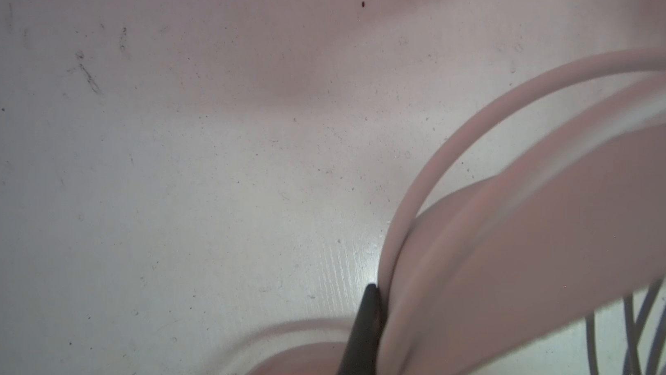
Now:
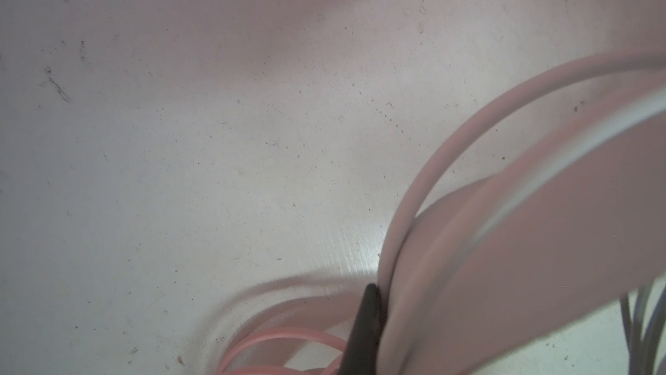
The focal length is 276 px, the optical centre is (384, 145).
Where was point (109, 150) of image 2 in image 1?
[137, 153]
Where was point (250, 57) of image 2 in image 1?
[315, 72]
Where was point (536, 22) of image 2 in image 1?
[641, 78]
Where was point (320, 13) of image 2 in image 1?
[402, 34]
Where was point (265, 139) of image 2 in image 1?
[318, 165]
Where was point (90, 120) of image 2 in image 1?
[121, 117]
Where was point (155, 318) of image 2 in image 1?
[162, 344]
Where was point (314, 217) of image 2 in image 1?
[359, 257]
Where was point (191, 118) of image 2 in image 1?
[236, 131]
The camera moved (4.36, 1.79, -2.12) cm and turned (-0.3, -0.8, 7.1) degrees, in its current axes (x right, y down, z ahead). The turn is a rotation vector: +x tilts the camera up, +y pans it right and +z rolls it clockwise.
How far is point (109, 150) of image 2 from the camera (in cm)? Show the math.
In image 1: (137, 153)
Lens distortion: small
With the camera's turn undone = (137, 153) rotated by (0.3, 0.8, -7.1) degrees = (147, 181)
Parallax in x = 147 - 109 = 38 px
Pixels from centre = 147 - 384 = -237 px
Depth = (focal length * move right - pixels from centre * move ahead) / parallax = (276 * 4.36 - (-237) * (-2.12)) / 38 = (1203.36 - 502.44) / 38 = 700.92 / 38 = 18.4 cm
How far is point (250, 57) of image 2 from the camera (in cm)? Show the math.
In image 1: (315, 72)
Lens distortion: small
With the camera's turn undone = (315, 72) rotated by (0.3, 0.8, -7.1) degrees = (310, 80)
Parallax in x = 310 - 250 = 60 px
Pixels from centre = 310 - 384 = -74 px
Depth = (focal length * move right - pixels from centre * move ahead) / parallax = (276 * 4.36 - (-74) * (-2.12)) / 60 = (1203.36 - 156.88) / 60 = 1046.48 / 60 = 17.4 cm
